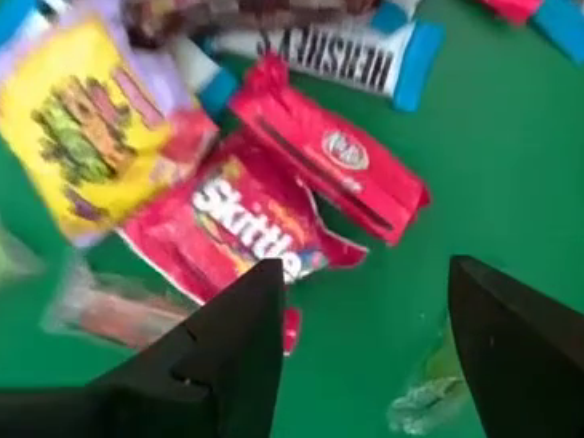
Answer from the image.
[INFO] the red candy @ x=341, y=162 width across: 2.6 centimeters.
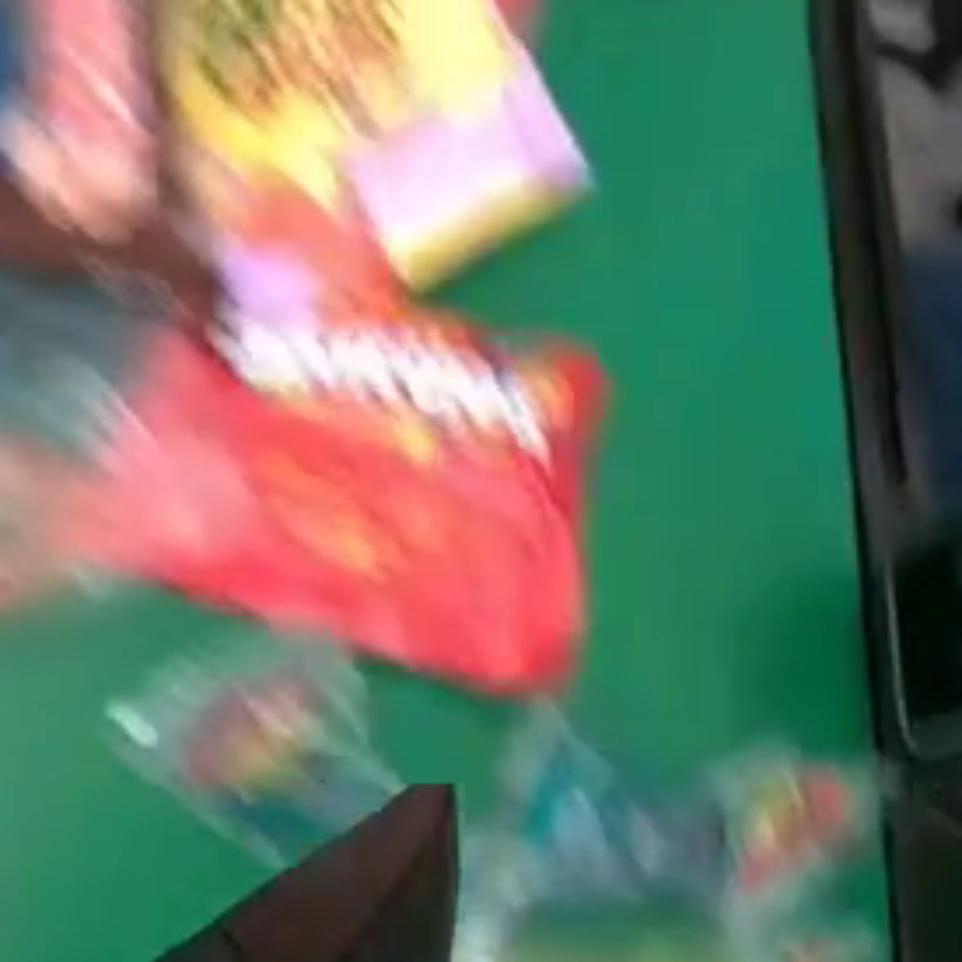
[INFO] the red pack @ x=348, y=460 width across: 8.0 centimeters.
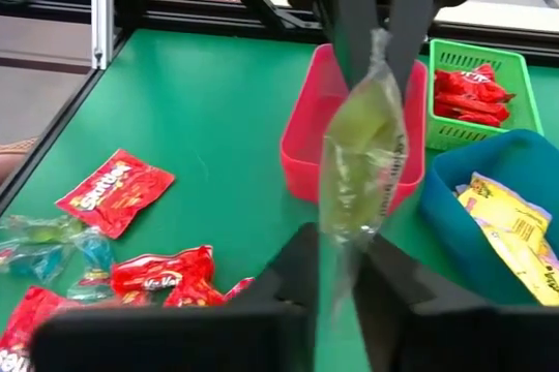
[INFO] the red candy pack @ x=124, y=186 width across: 8.1 centimeters.
